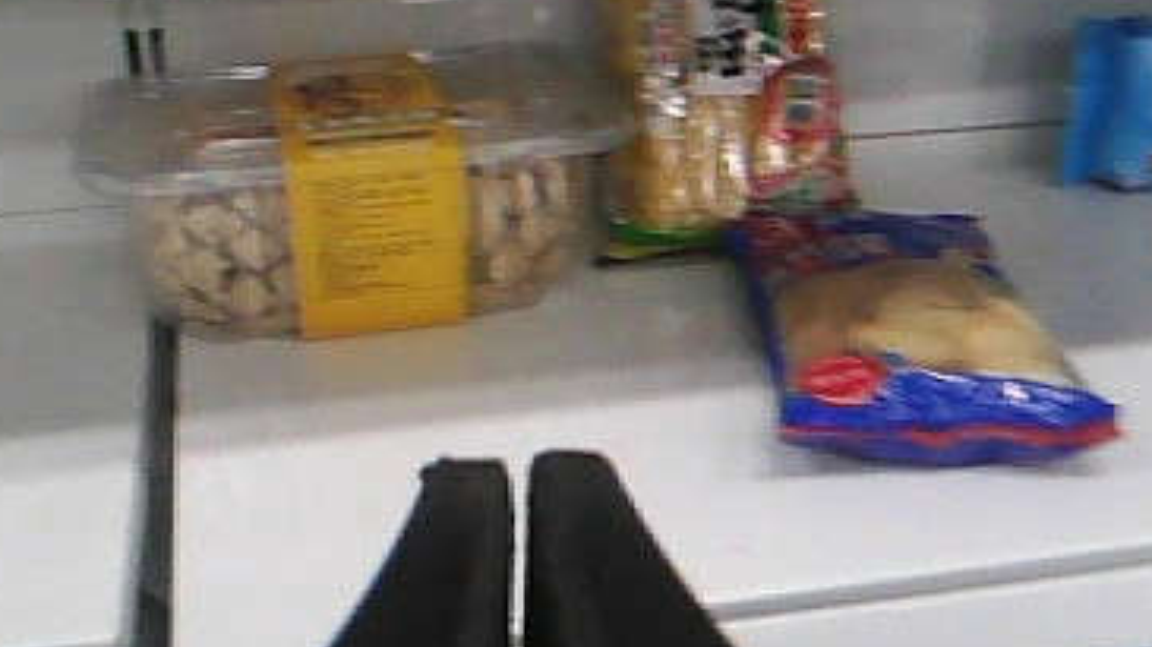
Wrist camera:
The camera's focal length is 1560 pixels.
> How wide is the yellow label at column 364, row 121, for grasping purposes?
0.073 metres.
